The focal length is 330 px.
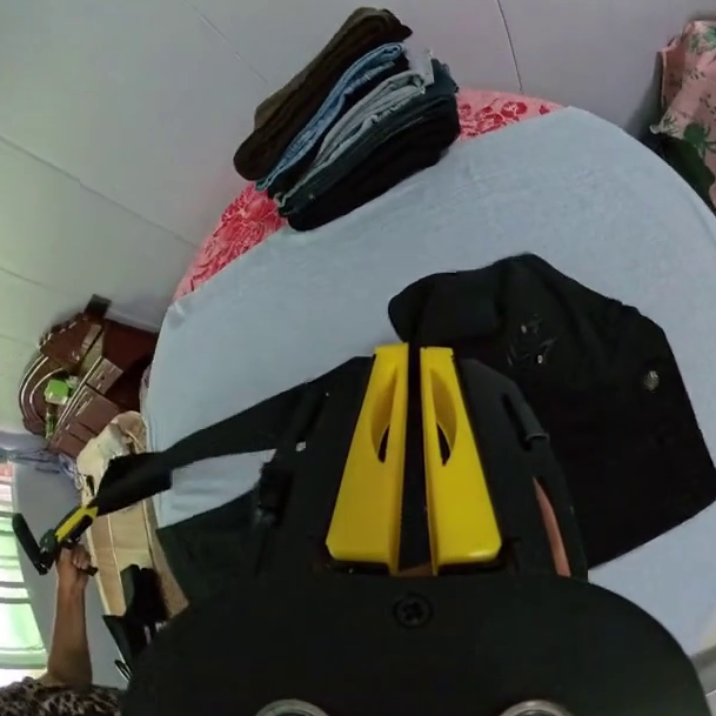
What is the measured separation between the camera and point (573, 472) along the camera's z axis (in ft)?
1.17

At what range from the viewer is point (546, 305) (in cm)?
42.8

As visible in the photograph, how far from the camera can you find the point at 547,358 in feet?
1.35

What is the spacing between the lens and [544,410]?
400mm

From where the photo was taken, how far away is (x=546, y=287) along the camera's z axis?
43.4 cm

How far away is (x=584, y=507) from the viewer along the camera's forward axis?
13.20 inches

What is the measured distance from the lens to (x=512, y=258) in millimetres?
481
